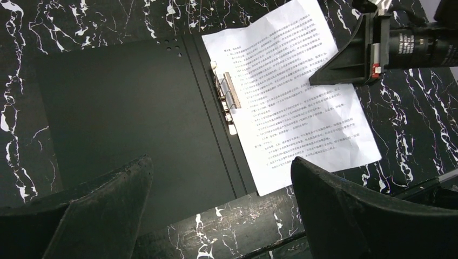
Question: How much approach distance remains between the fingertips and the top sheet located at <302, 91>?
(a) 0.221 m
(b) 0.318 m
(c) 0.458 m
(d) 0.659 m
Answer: (a) 0.221 m

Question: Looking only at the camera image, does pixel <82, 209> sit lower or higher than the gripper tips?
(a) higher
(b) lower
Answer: (b) lower

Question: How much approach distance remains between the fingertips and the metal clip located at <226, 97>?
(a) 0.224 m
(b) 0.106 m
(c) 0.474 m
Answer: (a) 0.224 m

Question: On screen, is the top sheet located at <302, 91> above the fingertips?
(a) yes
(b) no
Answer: (a) yes

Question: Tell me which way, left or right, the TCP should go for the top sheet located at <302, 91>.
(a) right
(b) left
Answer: (a) right

